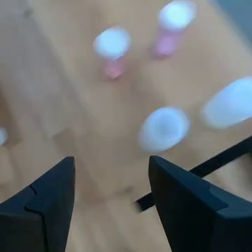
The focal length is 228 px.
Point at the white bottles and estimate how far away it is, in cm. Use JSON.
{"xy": [164, 127], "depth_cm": 17.8}
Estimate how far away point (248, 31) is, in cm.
129.1
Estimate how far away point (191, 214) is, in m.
0.069
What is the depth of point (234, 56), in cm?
25.4
